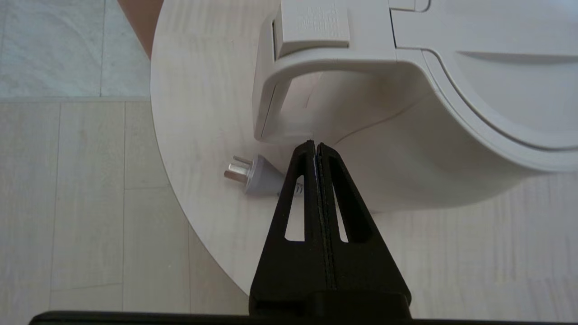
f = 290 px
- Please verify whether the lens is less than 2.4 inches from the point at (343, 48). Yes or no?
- no
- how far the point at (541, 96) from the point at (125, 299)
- 45.4 inches
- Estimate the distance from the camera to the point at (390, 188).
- 7.4 inches
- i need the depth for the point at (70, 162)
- 38.7 inches
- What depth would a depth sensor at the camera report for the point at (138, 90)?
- 41.9 inches
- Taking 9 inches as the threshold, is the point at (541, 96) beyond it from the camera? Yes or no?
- no
